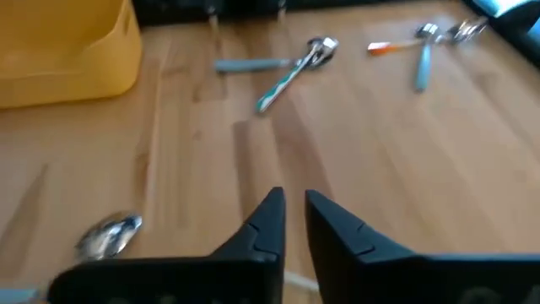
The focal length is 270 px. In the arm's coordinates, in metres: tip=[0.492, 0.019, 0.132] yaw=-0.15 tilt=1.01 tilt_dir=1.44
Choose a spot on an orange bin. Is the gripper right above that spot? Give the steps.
Orange bin: at (70, 42)
Spot straight below the gripper: (292, 279)
Offset right in the image ≈ -0.302 m
Offset up in the image ≈ 0.300 m
Image right, in the arm's axes = (cos(yaw), sin(yaw)) = (cos(-0.15), sin(-0.15)) = (0.989, -0.149)
Image up, in the arm's axes = (-sin(yaw), cos(yaw)) = (0.149, 0.989)
Move = offset right × image right + offset up × image up = -0.302 × (0.989, -0.149) + 0.300 × (0.149, 0.989) = (-0.254, 0.342) m
Target = tip + move = (0.492, 0.019) + (-0.254, 0.342) = (0.238, 0.361) m
Length of the move = √((-0.254)² + 0.342²) = 0.426 m
Lined up (within 0.02 m)? 0.426 ≥ 0.02, so no
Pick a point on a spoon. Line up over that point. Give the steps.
Spoon: at (323, 46)
Spot straight below the gripper: (292, 279)
Offset right in the image ≈ 0.052 m
Offset up in the image ≈ 0.296 m
Image right, in the arm's axes = (cos(yaw), sin(yaw)) = (cos(-0.15), sin(-0.15)) = (0.989, -0.149)
Image up, in the arm's axes = (-sin(yaw), cos(yaw)) = (0.149, 0.989)
Move = offset right × image right + offset up × image up = 0.052 × (0.989, -0.149) + 0.296 × (0.149, 0.989) = (0.096, 0.285) m
Target = tip + move = (0.492, 0.019) + (0.096, 0.285) = (0.588, 0.304) m
Length of the move = √(0.096² + 0.285²) = 0.301 m
Lined up already (within 0.02 m)? 0.301 ≥ 0.02, so no
